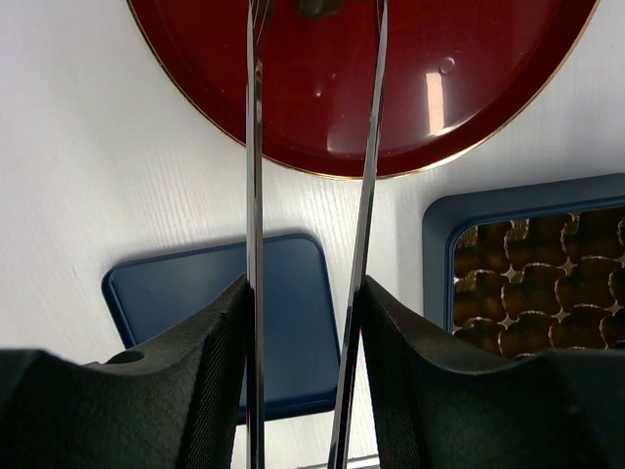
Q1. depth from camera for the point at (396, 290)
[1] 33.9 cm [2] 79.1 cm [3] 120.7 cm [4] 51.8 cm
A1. 1

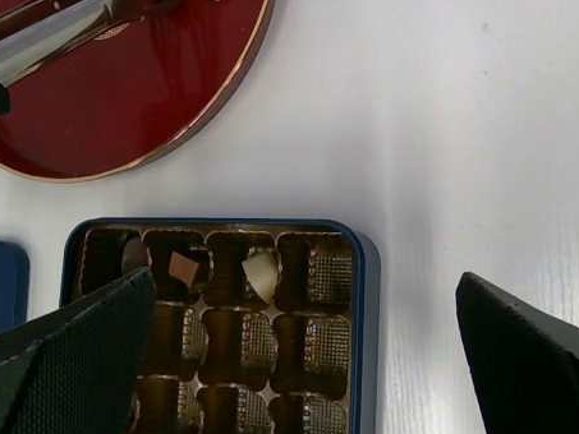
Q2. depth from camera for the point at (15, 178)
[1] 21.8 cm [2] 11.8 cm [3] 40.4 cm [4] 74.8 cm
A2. 3

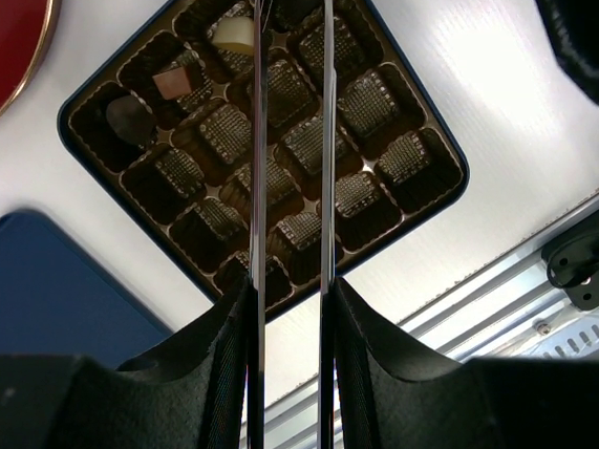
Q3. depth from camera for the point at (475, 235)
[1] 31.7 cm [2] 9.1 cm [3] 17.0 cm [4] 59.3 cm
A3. 1

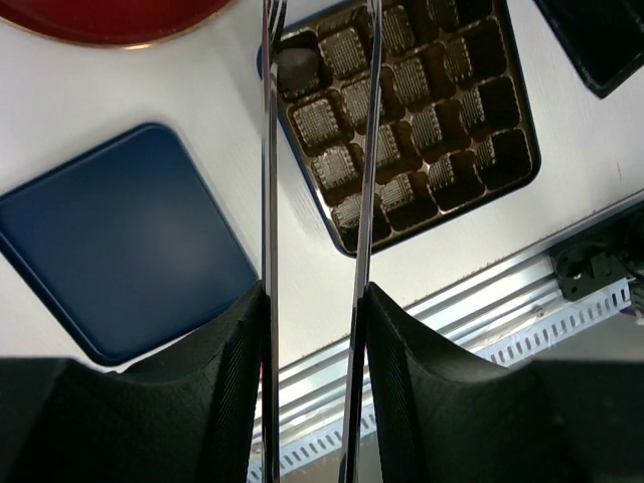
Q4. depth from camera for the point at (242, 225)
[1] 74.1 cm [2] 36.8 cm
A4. 2

